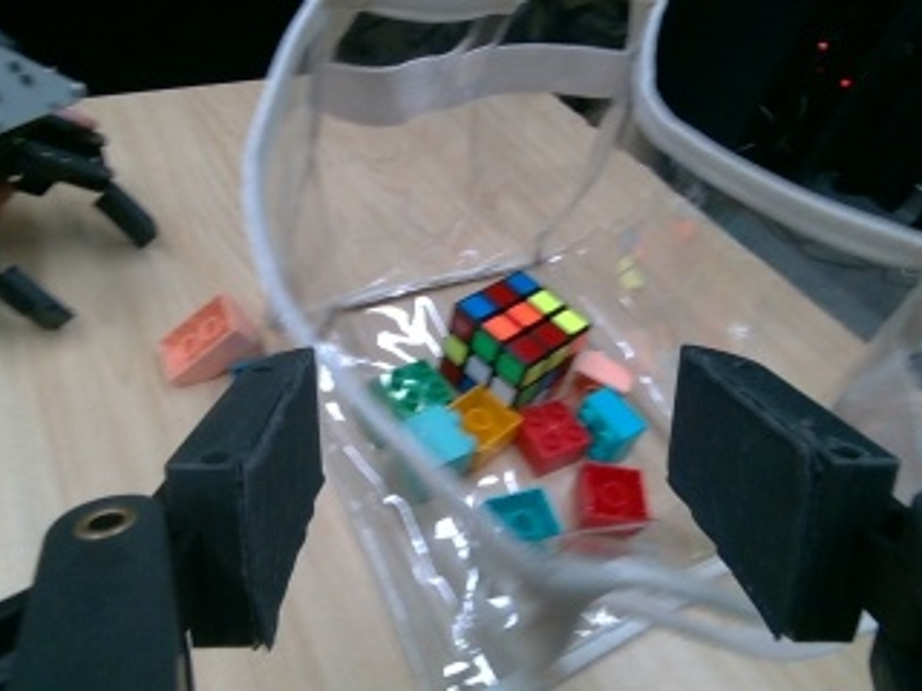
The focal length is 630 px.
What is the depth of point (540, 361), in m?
0.324
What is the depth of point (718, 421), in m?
0.086
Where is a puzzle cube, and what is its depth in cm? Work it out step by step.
Location: (517, 335)
Edges: (456, 304), (557, 380)
Size in the image = √((557 − 456)² + (380 − 304)²) = 126 px
Real size ≈ 7.1 cm
Depth = focal length × real size / size in the image = 630 × 7.1 / 126 = 35.5 cm
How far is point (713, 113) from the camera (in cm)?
158.0
